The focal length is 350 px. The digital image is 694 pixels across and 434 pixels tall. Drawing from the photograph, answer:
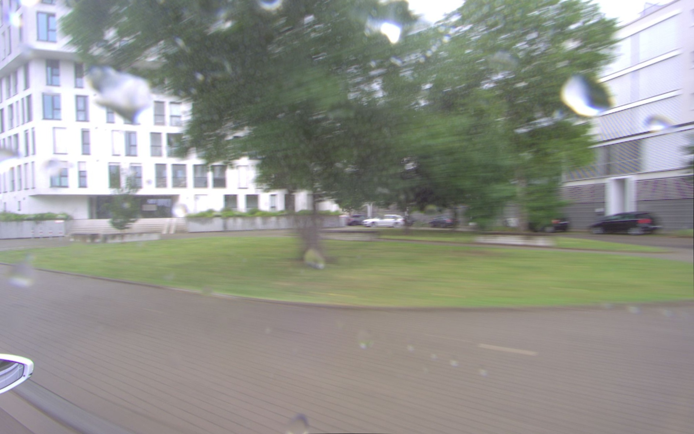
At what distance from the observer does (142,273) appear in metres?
8.70

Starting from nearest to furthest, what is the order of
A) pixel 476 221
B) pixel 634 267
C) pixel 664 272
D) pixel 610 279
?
pixel 610 279 → pixel 664 272 → pixel 634 267 → pixel 476 221

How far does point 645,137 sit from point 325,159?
28.2m

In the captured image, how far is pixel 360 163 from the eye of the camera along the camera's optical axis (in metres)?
9.45

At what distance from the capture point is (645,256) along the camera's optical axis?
36.1ft

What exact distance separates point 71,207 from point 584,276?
41.4 m

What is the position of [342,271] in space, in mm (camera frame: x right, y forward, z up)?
(-106, 8464, -1099)

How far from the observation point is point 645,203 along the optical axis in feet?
85.3

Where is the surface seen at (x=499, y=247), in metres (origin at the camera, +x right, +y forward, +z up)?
(5.96, 13.92, -0.90)

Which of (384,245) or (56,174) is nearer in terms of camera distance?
(384,245)

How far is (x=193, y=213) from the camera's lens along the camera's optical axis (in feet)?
109

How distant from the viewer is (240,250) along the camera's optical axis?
1379 cm

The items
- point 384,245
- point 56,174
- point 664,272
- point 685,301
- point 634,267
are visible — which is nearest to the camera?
point 685,301

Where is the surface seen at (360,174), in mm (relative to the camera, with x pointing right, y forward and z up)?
(351, 9623, 1274)

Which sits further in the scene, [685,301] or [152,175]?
[152,175]

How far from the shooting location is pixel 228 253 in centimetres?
1268

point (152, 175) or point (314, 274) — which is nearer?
point (314, 274)

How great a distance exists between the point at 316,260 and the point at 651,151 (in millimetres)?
28198

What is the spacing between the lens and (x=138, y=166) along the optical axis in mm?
38825

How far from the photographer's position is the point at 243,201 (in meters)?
37.0

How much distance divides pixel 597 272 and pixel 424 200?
17024 millimetres

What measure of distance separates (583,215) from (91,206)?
46.0 meters

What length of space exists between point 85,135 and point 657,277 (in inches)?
1611
